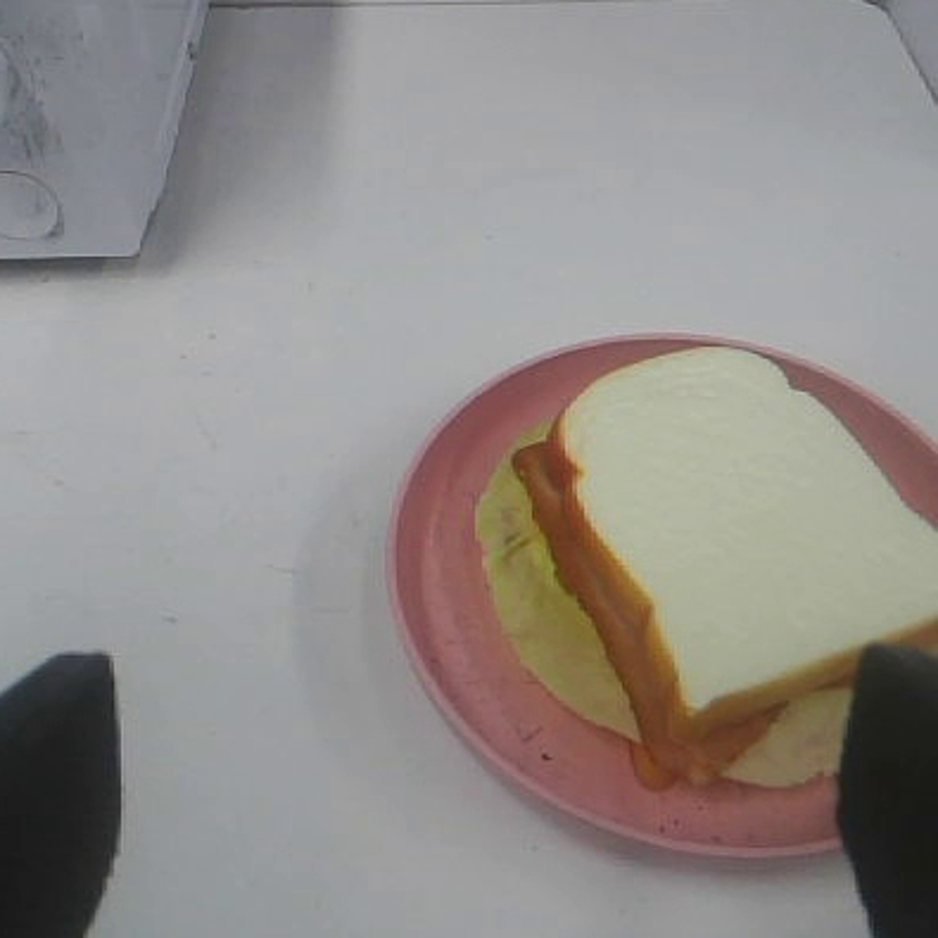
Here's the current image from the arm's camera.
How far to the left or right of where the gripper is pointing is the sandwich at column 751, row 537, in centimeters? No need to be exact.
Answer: right 9 centimeters
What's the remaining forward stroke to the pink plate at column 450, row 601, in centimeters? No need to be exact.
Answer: 26 centimeters
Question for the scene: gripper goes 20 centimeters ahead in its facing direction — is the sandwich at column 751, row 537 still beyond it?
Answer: yes
